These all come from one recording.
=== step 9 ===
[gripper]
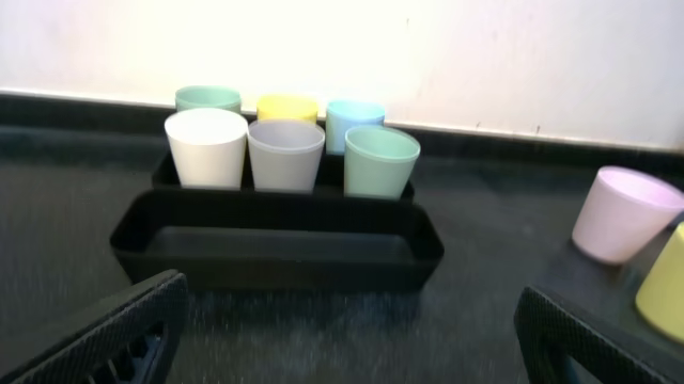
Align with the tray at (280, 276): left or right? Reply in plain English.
Left.
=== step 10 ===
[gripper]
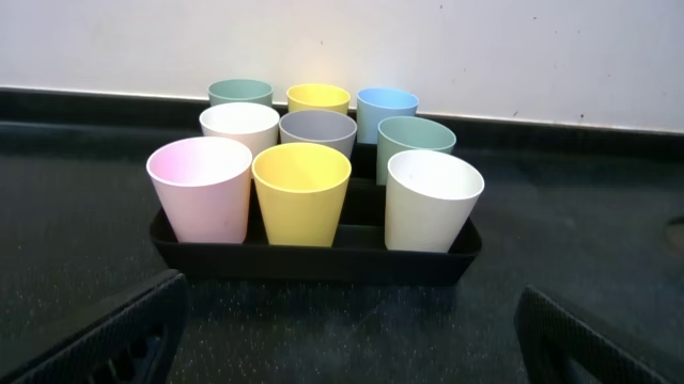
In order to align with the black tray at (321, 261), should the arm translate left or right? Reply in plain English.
Going by the photo, left.
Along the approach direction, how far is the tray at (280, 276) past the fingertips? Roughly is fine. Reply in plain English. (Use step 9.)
Close to 14 centimeters.
